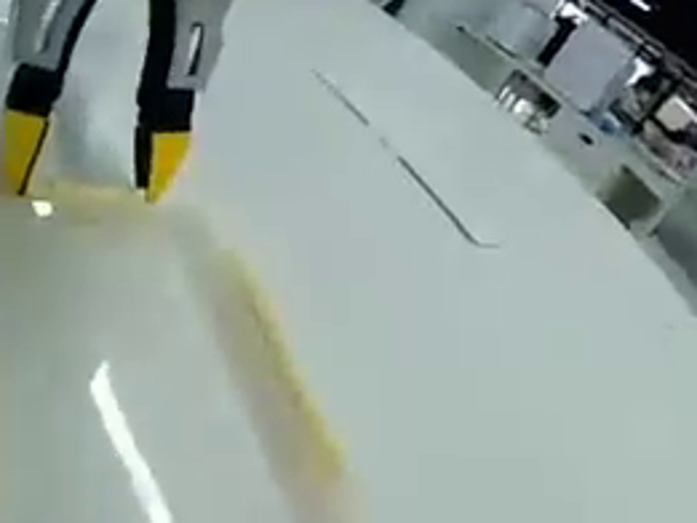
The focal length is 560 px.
The point at (201, 334) is how far from the camera? Measure in millimetres. -> It's roughly 238 mm from the lens.
depth from camera for the point at (348, 486)
Measure in millimetres. -> The camera is 217 mm from the point at (348, 486).
Order the point at (113, 276) and the point at (671, 500) by distance to the camera: which is closest? -> That would be the point at (113, 276).
distance camera the point at (631, 220)
Measure in millimetres. -> I'd estimate 2286 mm.
depth check: the point at (332, 462) vs the point at (351, 164), which is farther -> The point at (351, 164) lies farther out.
Distance of the point at (201, 334) relative to the point at (631, 220)? Measure in millimetres. -> I'd say 2452 mm.
If you stretched a string from the point at (671, 500) straight to the point at (351, 164), how long would it be? Measure in millimetres. -> I get 378 mm.
